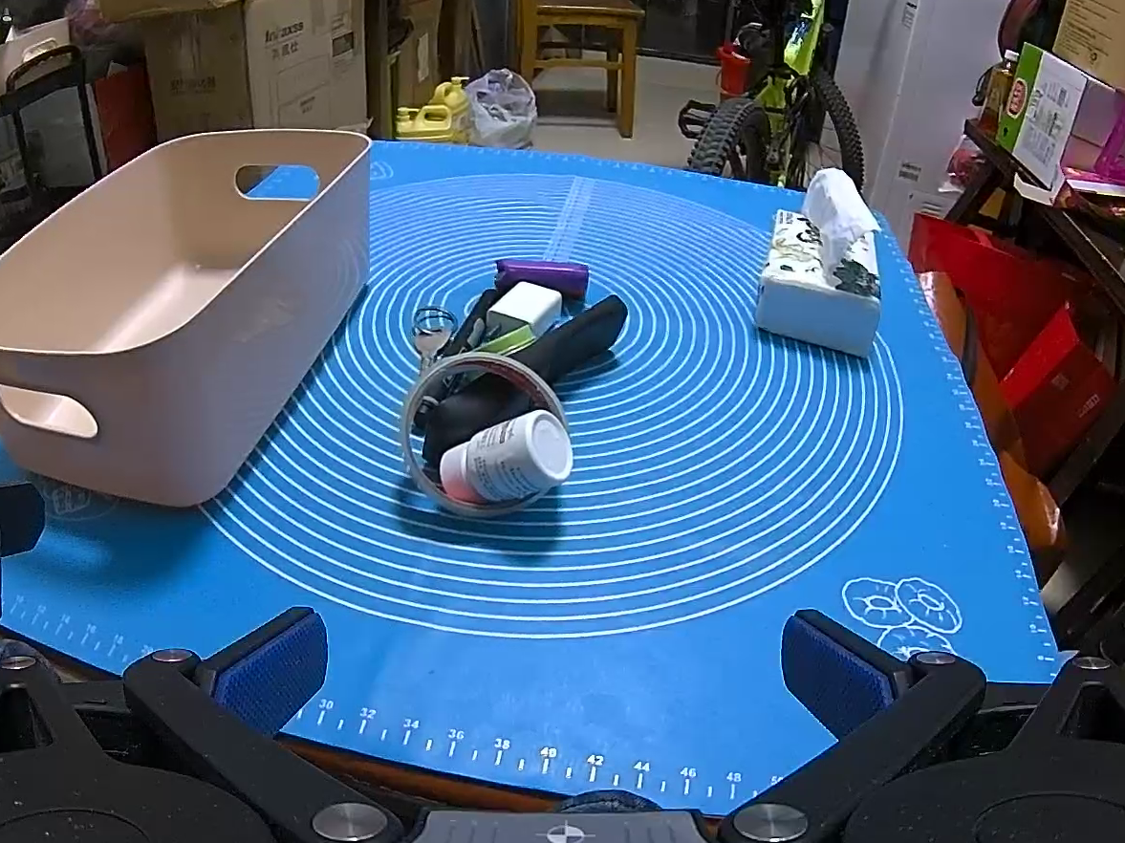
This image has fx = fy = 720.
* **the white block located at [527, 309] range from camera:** 0.488 metres
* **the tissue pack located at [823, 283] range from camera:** 0.486 metres
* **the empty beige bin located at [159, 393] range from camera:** 0.296 metres
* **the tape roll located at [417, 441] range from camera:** 0.382 metres
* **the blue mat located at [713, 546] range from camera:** 0.371 metres
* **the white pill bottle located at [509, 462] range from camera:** 0.339 metres
